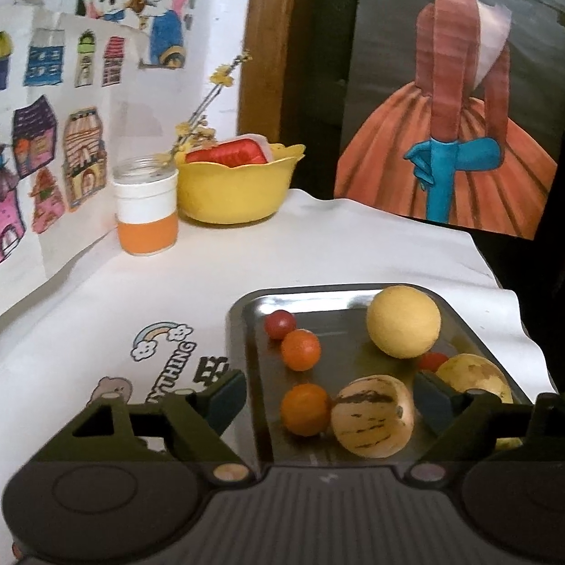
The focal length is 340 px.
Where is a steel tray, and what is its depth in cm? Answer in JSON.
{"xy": [241, 337], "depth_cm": 25.0}
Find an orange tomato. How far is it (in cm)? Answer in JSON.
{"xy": [305, 409], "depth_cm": 18.7}
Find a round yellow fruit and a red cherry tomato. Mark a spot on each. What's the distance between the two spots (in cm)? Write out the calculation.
Round yellow fruit: pixel (404, 322), depth ~ 24.1 cm
Red cherry tomato: pixel (279, 323), depth ~ 26.3 cm
Difference across the image ~ 9.4 cm
Depth difference = 26.3 - 24.1 = 2.2 cm
Distance = sqrt(difference across the image**2 + depth difference**2) = sqrt(9.4**2 + 2.2**2) = 9.7 cm
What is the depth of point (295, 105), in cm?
60.9
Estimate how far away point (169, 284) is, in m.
0.32
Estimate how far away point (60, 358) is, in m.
0.21
